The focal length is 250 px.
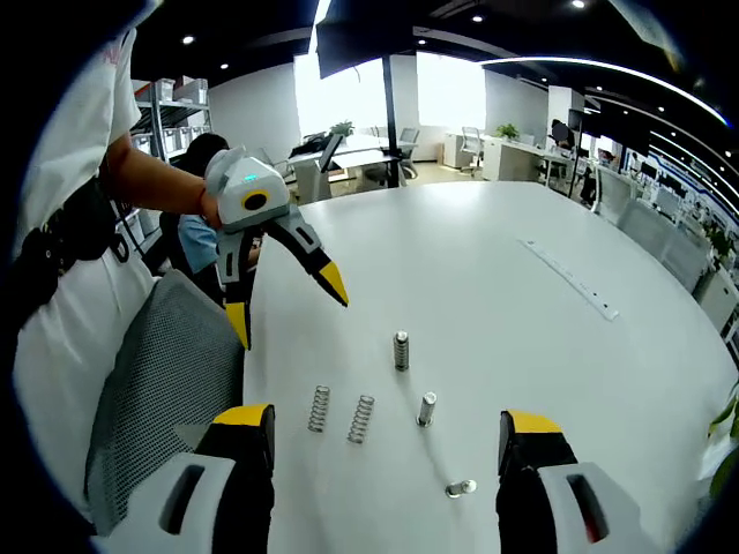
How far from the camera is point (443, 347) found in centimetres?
29.5

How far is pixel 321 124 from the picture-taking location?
3.314m

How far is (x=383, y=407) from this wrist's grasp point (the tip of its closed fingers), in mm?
129

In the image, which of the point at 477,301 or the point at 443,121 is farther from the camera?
the point at 443,121

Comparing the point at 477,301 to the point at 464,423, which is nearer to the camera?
the point at 464,423

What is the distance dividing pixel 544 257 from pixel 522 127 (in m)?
5.719

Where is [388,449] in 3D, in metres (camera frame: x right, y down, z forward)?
(0.009, 0.150, 0.205)

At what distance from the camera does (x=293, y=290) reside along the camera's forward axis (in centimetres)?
39.8

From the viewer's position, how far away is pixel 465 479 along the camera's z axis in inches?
6.80

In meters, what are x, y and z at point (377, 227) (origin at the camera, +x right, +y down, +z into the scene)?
(-0.005, -0.156, 0.556)

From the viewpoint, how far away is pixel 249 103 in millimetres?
2711

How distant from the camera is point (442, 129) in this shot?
3.848 m

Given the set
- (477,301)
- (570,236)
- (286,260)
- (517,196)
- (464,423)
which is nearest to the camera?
(464,423)

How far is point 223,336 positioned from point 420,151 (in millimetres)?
4903

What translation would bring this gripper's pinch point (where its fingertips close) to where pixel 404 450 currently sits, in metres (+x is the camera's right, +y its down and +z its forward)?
(0.021, 0.089, 0.078)

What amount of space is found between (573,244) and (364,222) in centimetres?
55.2

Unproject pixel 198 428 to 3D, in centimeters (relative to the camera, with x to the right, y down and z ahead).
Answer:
(-20.2, 14.9, 18.7)

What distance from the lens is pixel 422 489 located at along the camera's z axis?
0.171 m

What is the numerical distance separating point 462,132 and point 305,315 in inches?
199.37

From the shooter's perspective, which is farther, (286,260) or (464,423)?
(286,260)

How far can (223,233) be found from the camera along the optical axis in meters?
0.221

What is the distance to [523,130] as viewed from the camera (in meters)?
3.862

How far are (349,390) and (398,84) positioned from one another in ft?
15.793

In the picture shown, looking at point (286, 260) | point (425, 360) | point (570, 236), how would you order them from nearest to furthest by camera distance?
1. point (425, 360)
2. point (286, 260)
3. point (570, 236)

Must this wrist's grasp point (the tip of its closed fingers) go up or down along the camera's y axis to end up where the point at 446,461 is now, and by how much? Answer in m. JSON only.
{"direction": "down", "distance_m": 0.098}

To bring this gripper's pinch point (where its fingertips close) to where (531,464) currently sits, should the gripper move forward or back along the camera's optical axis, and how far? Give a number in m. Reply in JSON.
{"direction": "back", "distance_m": 0.049}

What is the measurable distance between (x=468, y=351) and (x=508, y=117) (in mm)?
5785
